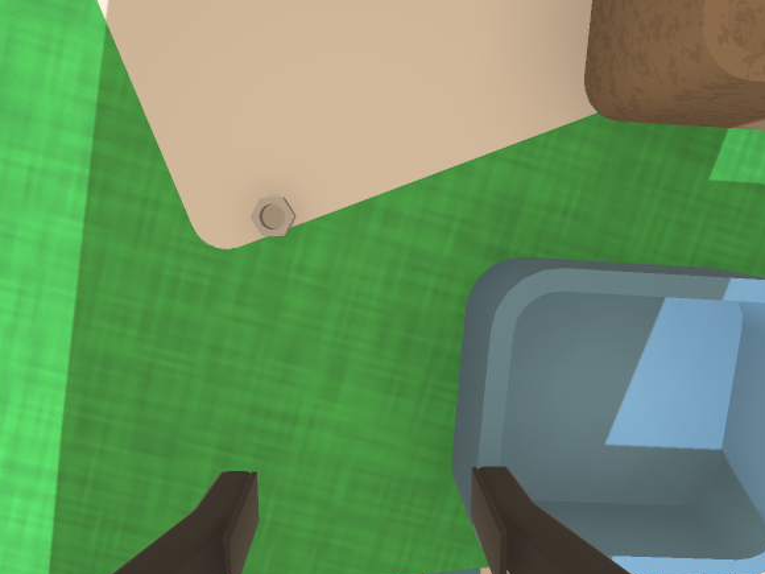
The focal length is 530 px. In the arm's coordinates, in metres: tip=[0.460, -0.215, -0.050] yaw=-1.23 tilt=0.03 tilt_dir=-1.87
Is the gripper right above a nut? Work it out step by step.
Nut: pixel (259, 217)
Spot straight below the gripper: (361, 436)
Gap right in the image ≈ -0.034 m
Gap up in the image ≈ 0.082 m
Image right, in the arm's axes = (cos(yaw), sin(yaw)) = (cos(-1.23), sin(-1.23)) = (0.334, -0.942)
Image up, in the arm's axes = (-sin(yaw), cos(yaw)) = (0.942, 0.334)
Move = gap right × image right + gap up × image up = -0.034 × (0.334, -0.942) + 0.082 × (0.942, 0.334) = (0.066, 0.059) m
New position = tip + move = (0.460, -0.215) + (0.066, 0.059) = (0.526, -0.156) m
Distance to move = √(0.066² + 0.059²) = 0.089 m
Lined up (within 0.02 m)? 0.089 ≥ 0.02, so no
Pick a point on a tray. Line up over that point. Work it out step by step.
Tray: pixel (636, 408)
Spot straight below the gripper: (361, 436)
Gap right in the image ≈ 0.103 m
Gap up in the image ≈ 0.010 m
Image right, in the arm's axes = (cos(yaw), sin(yaw)) = (cos(-1.23), sin(-1.23)) = (0.334, -0.942)
Image up, in the arm's axes = (-sin(yaw), cos(yaw)) = (0.942, 0.334)
Move = gap right × image right + gap up × image up = 0.103 × (0.334, -0.942) + 0.010 × (0.942, 0.334) = (0.044, -0.094) m
New position = tip + move = (0.460, -0.215) + (0.044, -0.094) = (0.504, -0.309) m
Distance to move = √(0.044² + (-0.094)²) = 0.104 m
Lined up already (within 0.02 m)? 0.104 ≥ 0.02, so no
